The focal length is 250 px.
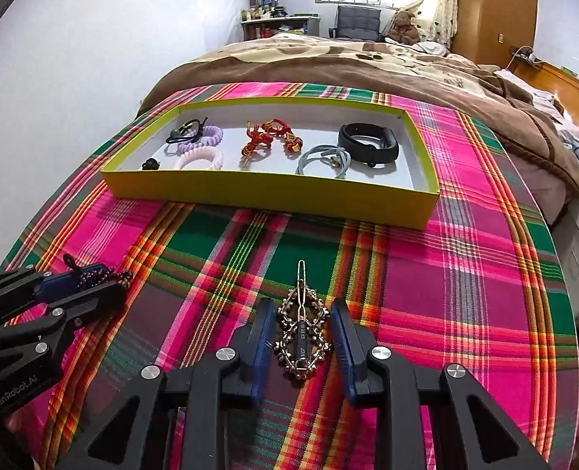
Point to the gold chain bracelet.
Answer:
[301,332]

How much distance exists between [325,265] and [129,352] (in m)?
0.13

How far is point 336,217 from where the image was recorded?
0.548 ft

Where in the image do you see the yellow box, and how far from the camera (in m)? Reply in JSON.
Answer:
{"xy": [270, 194], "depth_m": 0.162}

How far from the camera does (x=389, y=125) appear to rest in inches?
9.31

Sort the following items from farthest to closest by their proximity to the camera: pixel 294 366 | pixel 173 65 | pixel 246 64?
pixel 173 65
pixel 246 64
pixel 294 366

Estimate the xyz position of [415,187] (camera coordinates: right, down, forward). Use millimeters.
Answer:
(100, -39, 180)

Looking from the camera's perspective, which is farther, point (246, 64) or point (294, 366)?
point (246, 64)

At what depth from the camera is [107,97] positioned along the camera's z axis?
102.8cm

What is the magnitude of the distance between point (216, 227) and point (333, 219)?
8.0cm

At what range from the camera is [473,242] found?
14.7 cm

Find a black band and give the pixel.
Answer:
[367,143]

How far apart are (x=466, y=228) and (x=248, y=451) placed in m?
0.20

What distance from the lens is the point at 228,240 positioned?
0.16m

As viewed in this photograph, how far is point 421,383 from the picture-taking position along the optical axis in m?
0.06

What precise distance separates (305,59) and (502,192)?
777mm

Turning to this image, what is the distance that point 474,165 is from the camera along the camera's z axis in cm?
21.1

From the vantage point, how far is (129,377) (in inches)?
3.95

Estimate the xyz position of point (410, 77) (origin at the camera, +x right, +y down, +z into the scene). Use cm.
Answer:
(40.9, -55.1, 66.5)

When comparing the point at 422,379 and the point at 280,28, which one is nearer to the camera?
the point at 422,379
